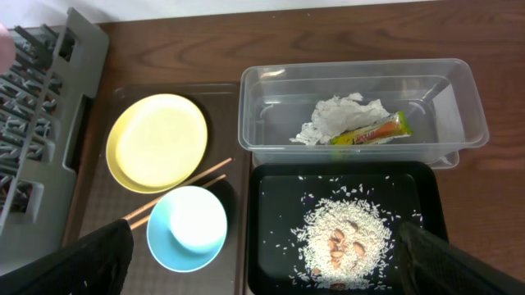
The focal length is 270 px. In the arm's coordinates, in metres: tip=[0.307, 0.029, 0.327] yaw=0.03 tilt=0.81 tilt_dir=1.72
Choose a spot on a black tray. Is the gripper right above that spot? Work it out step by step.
Black tray: pixel (277, 210)
Spot straight below the gripper: (288, 248)
Offset right in the image: about -0.014 m
Offset up in the image: about 0.058 m
Image right, in the arm's axes = (cos(yaw), sin(yaw)) = (cos(0.03), sin(0.03)) = (1.000, 0.030)
Image up, in the arm's axes = (-sin(yaw), cos(yaw)) = (-0.030, 1.000)
Move = offset right * image right + offset up * image up = -0.014 * (1.000, 0.030) + 0.058 * (-0.030, 1.000) = (-0.016, 0.058) m
Goal = tip + move = (0.307, 0.029) + (-0.016, 0.058) = (0.291, 0.087) m
Distance to move = sqrt((-0.016)^2 + 0.058^2) = 0.060 m
Lined up (within 0.02 m)? 0.060 >= 0.02, so no
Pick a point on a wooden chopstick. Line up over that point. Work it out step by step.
Wooden chopstick: pixel (212, 181)
Spot straight below the gripper: (288, 248)
Offset right in the image: about -0.124 m
Offset up in the image: about 0.107 m
Image right, in the arm's axes = (cos(yaw), sin(yaw)) = (cos(0.03), sin(0.03)) = (1.000, 0.030)
Image up, in the arm's axes = (-sin(yaw), cos(yaw)) = (-0.030, 1.000)
Move = offset right * image right + offset up * image up = -0.124 * (1.000, 0.030) + 0.107 * (-0.030, 1.000) = (-0.127, 0.103) m
Goal = tip + move = (0.307, 0.029) + (-0.127, 0.103) = (0.180, 0.132) m
Distance to move = sqrt((-0.127)^2 + 0.103^2) = 0.164 m
Already lined up (within 0.02 m)? 0.164 >= 0.02, so no
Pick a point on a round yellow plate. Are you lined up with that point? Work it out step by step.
Round yellow plate: pixel (157, 138)
Spot straight below the gripper: (288, 248)
Offset right in the image: about -0.231 m
Offset up in the image: about 0.188 m
Image right, in the arm's axes = (cos(yaw), sin(yaw)) = (cos(0.03), sin(0.03)) = (1.000, 0.030)
Image up, in the arm's axes = (-sin(yaw), cos(yaw)) = (-0.030, 1.000)
Move = offset right * image right + offset up * image up = -0.231 * (1.000, 0.030) + 0.188 * (-0.030, 1.000) = (-0.237, 0.181) m
Goal = tip + move = (0.307, 0.029) + (-0.237, 0.181) = (0.070, 0.210) m
Distance to move = sqrt((-0.237)^2 + 0.181^2) = 0.298 m
Lined up (within 0.02 m)? 0.298 >= 0.02, so no
